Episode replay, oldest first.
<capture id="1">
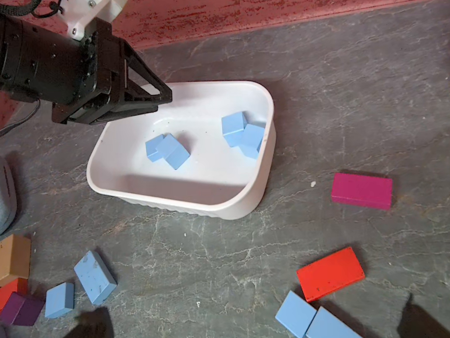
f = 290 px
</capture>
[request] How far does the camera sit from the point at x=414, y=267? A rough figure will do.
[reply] 0.27 m
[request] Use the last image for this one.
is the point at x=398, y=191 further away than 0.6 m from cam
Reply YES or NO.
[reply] NO
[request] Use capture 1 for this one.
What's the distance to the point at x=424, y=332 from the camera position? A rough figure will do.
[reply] 0.08 m
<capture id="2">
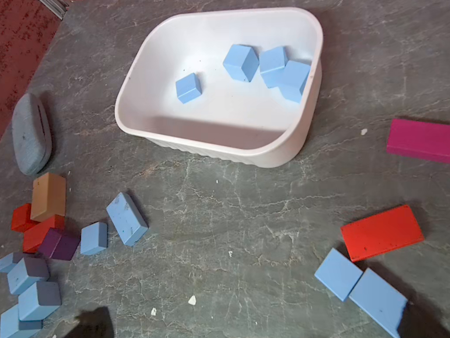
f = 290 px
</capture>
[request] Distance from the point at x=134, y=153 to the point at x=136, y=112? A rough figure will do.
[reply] 0.06 m
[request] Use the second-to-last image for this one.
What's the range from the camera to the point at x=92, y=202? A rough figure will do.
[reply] 0.47 m
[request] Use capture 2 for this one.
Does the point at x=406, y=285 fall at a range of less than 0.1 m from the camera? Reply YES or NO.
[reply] NO
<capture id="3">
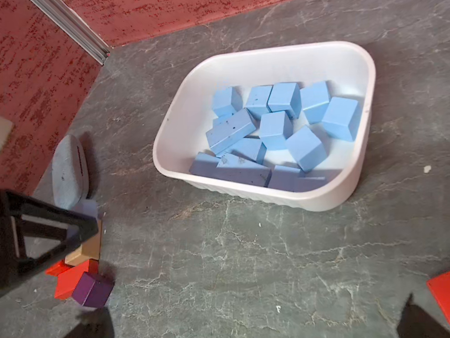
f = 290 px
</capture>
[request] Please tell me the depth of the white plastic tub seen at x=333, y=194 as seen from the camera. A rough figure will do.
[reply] 0.24 m
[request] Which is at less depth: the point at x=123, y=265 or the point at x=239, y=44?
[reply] the point at x=123, y=265
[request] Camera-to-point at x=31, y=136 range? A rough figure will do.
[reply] 0.68 m
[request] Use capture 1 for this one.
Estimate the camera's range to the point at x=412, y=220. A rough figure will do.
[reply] 0.29 m
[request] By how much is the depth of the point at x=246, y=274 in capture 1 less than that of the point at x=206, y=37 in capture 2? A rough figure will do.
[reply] 0.07 m
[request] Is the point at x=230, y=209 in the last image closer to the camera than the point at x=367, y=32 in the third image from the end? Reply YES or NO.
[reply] YES
